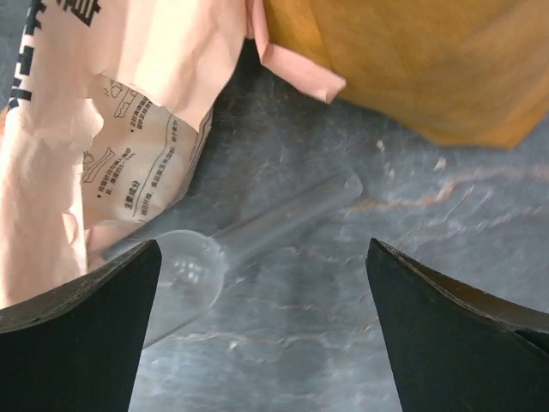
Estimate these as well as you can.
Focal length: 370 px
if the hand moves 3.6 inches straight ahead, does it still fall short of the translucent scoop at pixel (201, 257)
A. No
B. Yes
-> A
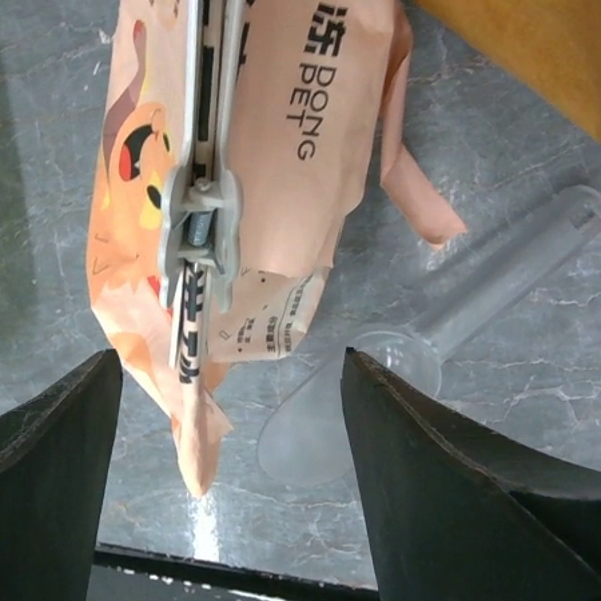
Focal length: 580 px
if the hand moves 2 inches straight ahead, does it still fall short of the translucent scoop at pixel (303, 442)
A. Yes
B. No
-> A
